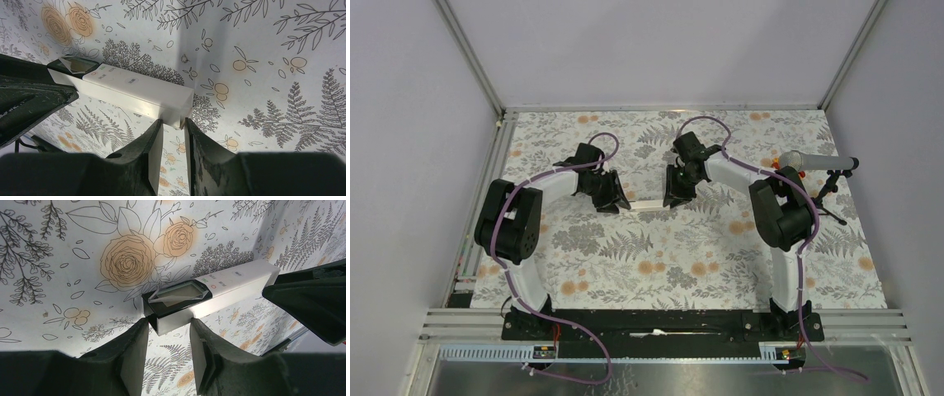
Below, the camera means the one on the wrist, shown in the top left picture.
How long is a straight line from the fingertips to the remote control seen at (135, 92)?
~4.1 centimeters
